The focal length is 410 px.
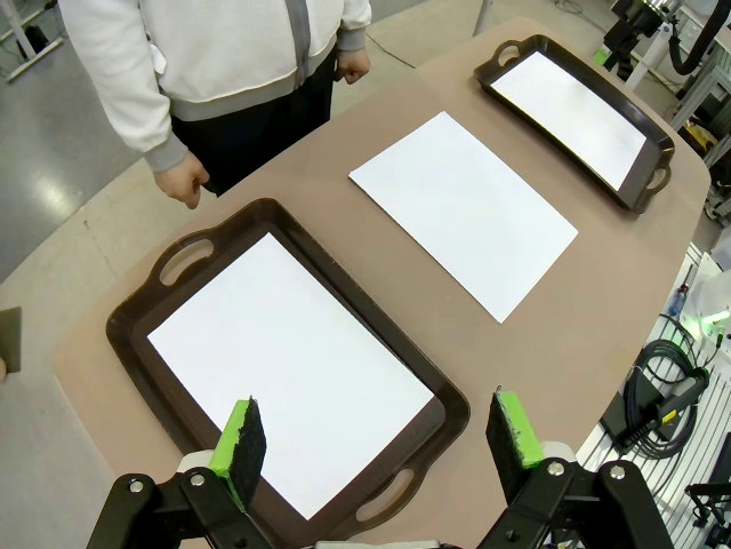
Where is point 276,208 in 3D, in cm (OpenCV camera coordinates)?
(-11.3, -9.1, 53.1)

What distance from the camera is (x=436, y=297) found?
1.729 feet

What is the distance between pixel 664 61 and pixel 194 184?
11.242 feet

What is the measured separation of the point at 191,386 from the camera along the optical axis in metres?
0.46

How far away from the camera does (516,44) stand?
70.6cm

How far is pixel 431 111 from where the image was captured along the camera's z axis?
0.65 m

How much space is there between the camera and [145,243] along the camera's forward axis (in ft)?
4.82

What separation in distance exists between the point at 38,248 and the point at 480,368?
73.27 inches

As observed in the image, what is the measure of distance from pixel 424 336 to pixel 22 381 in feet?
5.49

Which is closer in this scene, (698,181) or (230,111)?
(230,111)

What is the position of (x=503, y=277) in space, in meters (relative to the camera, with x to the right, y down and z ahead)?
(0.193, 0.000, 0.545)

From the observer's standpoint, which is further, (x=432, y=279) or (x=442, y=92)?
(x=442, y=92)

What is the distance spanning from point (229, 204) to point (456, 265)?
0.33 meters

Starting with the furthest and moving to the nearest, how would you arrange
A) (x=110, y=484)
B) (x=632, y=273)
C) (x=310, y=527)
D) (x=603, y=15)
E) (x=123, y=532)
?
1. (x=603, y=15)
2. (x=110, y=484)
3. (x=632, y=273)
4. (x=310, y=527)
5. (x=123, y=532)

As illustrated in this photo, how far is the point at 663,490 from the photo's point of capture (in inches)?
21.94

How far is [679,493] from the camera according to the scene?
1.815 feet

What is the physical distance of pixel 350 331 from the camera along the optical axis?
1.630ft

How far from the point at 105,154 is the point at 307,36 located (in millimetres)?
1560

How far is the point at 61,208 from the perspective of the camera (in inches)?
59.09

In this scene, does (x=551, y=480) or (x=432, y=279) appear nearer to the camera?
(x=551, y=480)

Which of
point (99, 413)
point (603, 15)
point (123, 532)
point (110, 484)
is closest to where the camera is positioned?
point (123, 532)

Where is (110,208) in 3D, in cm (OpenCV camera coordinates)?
(-107.9, -29.4, 151.5)

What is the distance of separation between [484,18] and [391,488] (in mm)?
1418
